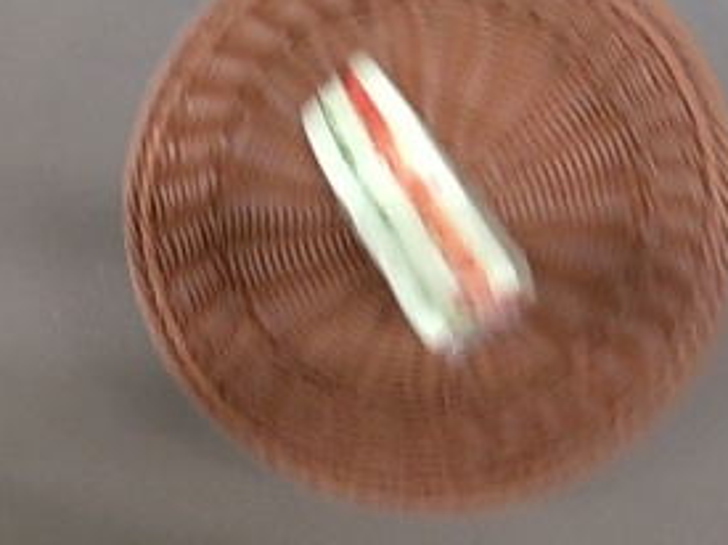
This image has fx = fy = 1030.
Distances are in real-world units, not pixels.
> How far is pixel 234,212 located from pixel 268,250? No need to be exact.
3 cm
> Please report the distance between the lens and pixel 562,509. No need to be exact.
58 cm
> How far is pixel 234,212 from where the picture was taken? No need to be exact.
54 cm
> Report the depth value at pixel 303,374. No need to be exact.
55 cm
> How far away does pixel 279,382 sit from the point where this was shot? No need to be exact.
54 cm
> Tell me the distance from the viewpoint to pixel 268,250. No need to be exact.
54 cm
> Give me the range from the camera to pixel 713,308. No need to be exact.
49 cm
